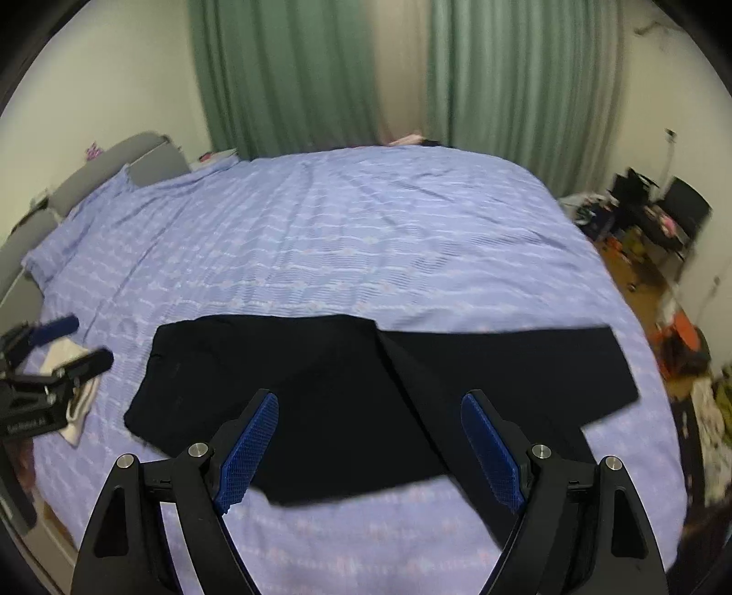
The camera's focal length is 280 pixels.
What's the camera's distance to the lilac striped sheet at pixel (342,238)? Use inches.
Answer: About 25.1 in.
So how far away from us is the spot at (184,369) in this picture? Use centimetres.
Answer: About 42.1 cm.
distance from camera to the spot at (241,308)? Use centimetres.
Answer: About 50.6 cm.
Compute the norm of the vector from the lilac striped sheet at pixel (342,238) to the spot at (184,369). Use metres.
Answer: About 0.442 m.
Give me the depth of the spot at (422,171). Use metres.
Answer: About 0.933 m.
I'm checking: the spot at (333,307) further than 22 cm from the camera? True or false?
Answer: True.
